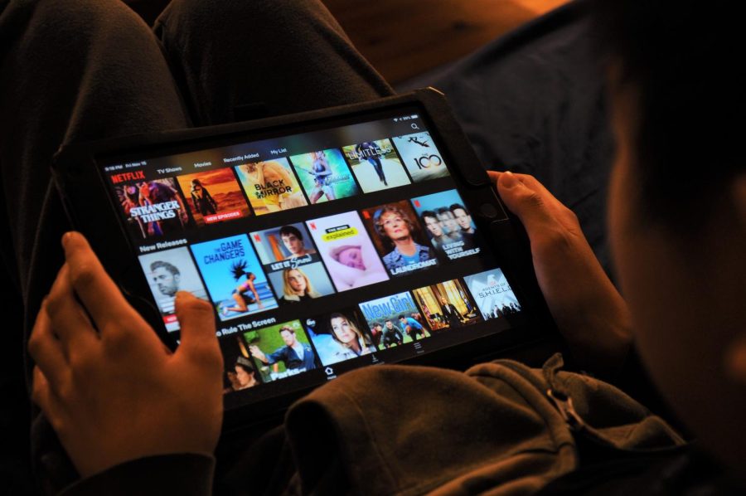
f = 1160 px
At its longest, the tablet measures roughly 10.6 inches.
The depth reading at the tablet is 26.3 inches.
